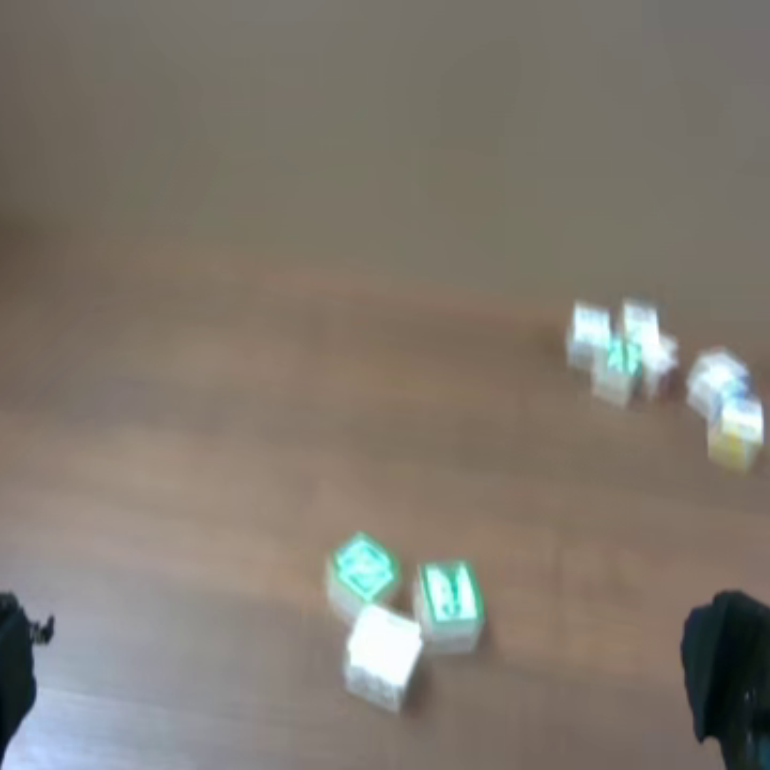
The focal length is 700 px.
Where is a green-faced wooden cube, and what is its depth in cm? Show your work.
Location: (360, 567)
Endpoints: (330, 601), (390, 553)
Size in pixels = sqrt((390 - 330)^2 + (601 - 553)^2) = 77 px
Actual size ≈ 4.3 cm
Distance from the camera = focal length * actual size / size in pixels = 700 * 4.3 / 77 = 39.1 cm
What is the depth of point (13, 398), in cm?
49.8
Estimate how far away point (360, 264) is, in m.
0.689
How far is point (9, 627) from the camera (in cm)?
9.1
